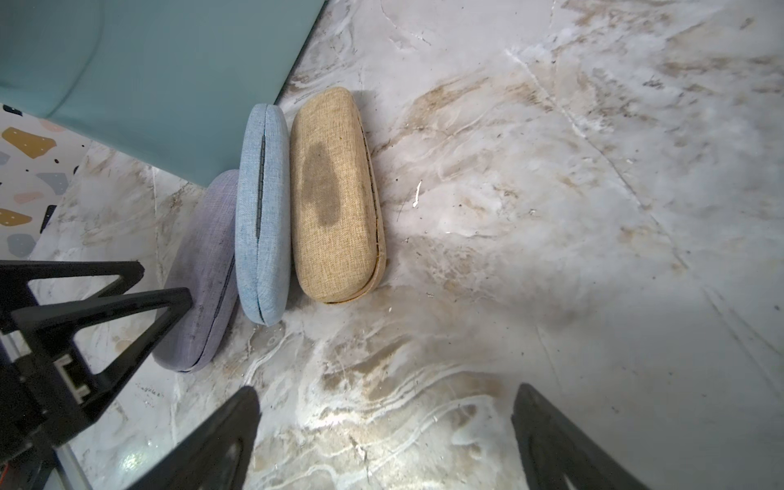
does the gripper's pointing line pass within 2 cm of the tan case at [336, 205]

nope

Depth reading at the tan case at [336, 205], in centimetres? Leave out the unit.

17.8

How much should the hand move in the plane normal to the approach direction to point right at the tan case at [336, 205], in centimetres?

left 3.4, up 2.9

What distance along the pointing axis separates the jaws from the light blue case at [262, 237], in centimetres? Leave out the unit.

9.7

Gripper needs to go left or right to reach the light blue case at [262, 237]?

left

